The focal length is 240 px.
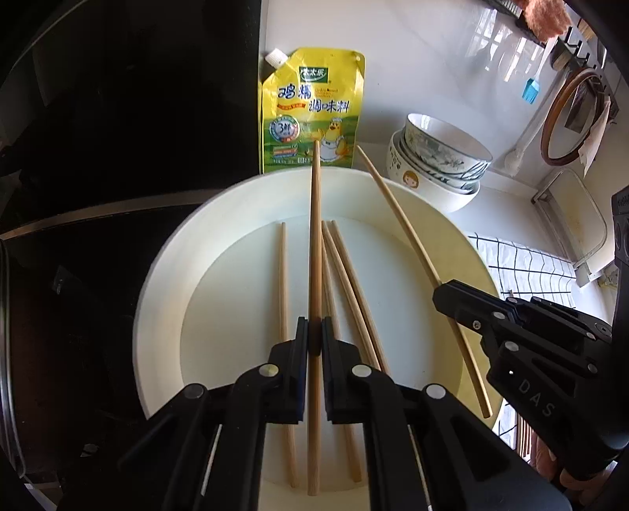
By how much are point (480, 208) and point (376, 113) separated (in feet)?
0.839

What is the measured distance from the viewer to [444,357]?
0.194m

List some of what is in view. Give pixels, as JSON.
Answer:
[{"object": "glossy wall", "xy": [464, 59]}]

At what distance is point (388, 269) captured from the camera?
0.231 metres

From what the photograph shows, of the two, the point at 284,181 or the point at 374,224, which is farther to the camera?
the point at 374,224

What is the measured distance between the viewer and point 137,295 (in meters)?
0.201

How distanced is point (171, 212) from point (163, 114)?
0.125 meters

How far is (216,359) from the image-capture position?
170 millimetres

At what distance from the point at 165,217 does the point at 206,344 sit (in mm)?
173

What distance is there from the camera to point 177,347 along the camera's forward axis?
16.6 cm

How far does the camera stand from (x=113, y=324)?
7.07 inches

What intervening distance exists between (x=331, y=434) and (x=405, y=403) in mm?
119

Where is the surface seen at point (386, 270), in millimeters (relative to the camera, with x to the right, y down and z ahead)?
(71, 7, 230)

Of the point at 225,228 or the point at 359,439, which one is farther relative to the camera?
the point at 225,228

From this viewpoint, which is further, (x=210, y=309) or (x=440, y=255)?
(x=440, y=255)

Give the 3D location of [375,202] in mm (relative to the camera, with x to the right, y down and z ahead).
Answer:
(61, -61, 230)

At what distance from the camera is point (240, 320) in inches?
7.42

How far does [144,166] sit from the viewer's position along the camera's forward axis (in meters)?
0.215
